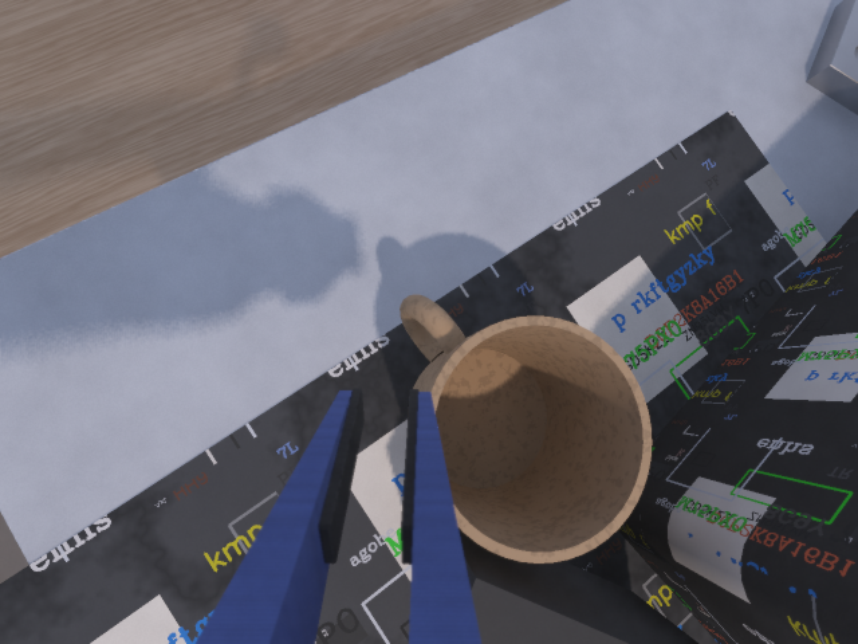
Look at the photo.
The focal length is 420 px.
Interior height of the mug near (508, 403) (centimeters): 7.7 centimeters
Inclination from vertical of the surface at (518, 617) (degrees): 90°
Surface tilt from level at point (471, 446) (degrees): 0°
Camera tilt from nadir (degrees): 12°
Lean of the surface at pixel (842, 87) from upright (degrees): 0°
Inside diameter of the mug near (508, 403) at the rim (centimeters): 7.6 centimeters
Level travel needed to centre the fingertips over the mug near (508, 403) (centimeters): 5.6 centimeters
